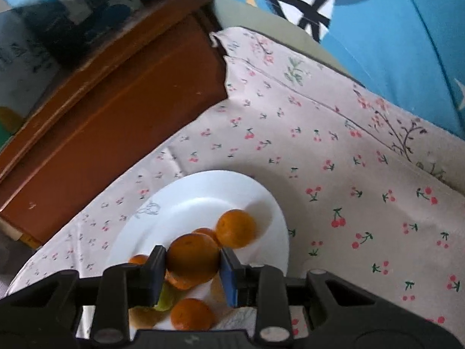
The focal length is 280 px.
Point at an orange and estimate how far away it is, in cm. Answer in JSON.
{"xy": [193, 255], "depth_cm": 13.4}
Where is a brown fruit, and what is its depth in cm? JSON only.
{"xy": [191, 313], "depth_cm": 20.0}
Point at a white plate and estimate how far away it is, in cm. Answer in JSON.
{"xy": [193, 202], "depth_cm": 30.4}
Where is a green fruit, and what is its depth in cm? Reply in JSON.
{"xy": [168, 298], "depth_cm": 23.0}
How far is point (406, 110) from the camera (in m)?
0.125
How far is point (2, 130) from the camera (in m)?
0.315
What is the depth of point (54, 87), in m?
0.369
